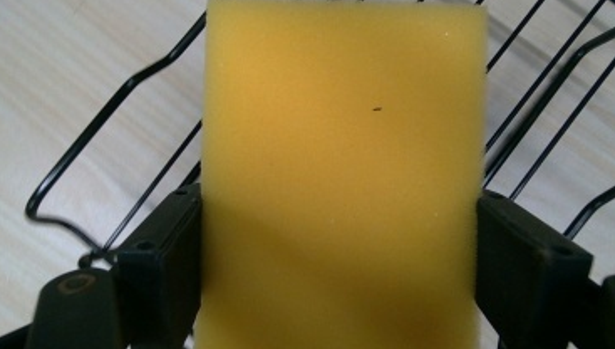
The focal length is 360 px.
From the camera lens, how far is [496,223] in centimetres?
7.2

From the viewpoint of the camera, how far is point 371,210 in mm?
75

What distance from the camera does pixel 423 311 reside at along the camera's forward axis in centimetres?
7.6

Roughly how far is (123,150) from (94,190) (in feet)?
0.076

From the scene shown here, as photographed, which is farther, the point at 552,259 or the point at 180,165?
the point at 180,165

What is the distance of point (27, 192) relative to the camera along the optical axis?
0.546 ft

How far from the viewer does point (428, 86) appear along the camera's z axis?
7.6cm

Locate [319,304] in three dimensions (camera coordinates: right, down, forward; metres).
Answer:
(0.002, 0.027, 0.076)

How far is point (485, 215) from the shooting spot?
0.075 metres

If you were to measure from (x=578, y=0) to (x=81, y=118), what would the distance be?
0.234m

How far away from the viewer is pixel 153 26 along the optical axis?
169 mm

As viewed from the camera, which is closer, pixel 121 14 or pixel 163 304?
pixel 163 304

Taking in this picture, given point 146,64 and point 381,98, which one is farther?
point 146,64

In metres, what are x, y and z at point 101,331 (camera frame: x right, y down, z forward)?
(-0.029, 0.022, 0.050)

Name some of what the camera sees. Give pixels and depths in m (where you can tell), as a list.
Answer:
- yellow sponge [344, 145]: 0.075 m
- black wire rack [84, 140]

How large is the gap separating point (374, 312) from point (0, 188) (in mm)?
185

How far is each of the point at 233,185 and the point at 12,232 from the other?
0.154 meters

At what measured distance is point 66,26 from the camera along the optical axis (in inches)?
6.70
